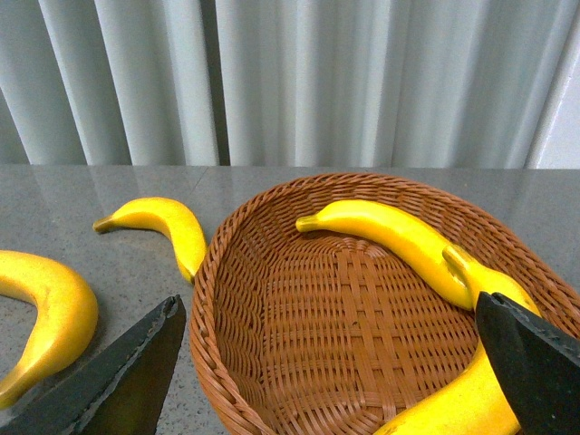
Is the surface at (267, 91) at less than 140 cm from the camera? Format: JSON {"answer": true}
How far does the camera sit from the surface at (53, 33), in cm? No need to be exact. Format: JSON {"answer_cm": 53}
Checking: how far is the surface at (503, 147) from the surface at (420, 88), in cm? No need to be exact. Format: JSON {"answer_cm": 18}
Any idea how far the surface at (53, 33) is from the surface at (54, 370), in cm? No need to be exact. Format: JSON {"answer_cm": 51}
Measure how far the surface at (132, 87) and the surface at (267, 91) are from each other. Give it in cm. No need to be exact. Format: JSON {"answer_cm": 22}
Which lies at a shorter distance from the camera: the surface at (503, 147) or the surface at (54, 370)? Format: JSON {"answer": "surface at (54, 370)"}
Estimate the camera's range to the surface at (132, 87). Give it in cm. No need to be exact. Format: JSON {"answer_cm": 58}
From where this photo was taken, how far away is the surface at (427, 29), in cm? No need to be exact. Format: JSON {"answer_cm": 54}
